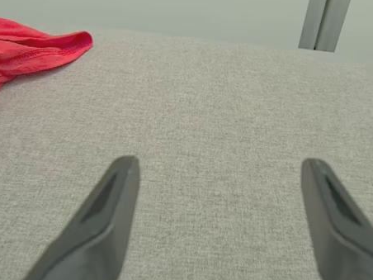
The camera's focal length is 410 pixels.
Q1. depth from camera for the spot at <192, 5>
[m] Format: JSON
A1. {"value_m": 0.774}

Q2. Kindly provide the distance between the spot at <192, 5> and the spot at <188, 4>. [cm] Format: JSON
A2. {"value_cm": 0.8}

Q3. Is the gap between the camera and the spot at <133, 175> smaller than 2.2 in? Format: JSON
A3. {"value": false}

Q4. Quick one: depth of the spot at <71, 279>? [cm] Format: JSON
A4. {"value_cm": 7.2}

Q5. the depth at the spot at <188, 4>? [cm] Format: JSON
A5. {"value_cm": 77.3}

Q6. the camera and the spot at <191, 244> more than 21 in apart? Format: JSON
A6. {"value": false}

